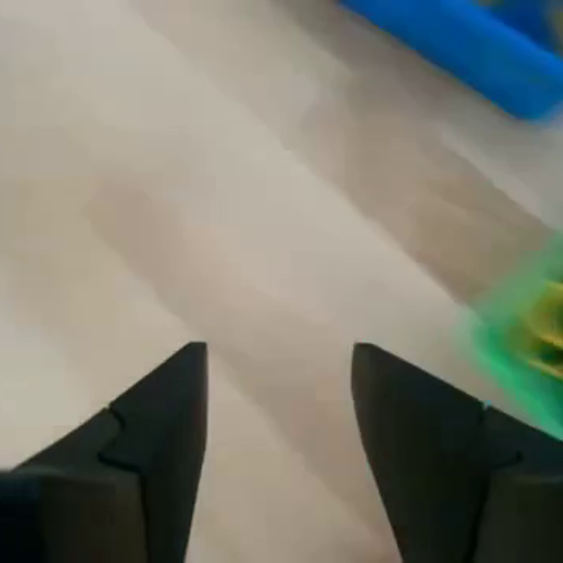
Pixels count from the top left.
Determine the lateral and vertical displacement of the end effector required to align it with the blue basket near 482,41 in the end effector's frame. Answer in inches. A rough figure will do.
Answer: Right: 3 in, then up: 3 in.
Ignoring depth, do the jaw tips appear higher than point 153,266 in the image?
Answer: No.
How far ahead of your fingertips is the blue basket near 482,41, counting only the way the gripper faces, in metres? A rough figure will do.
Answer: 0.11 m.
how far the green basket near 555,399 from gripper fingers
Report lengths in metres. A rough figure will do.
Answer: 0.10 m.
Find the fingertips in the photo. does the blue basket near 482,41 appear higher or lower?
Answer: Higher.
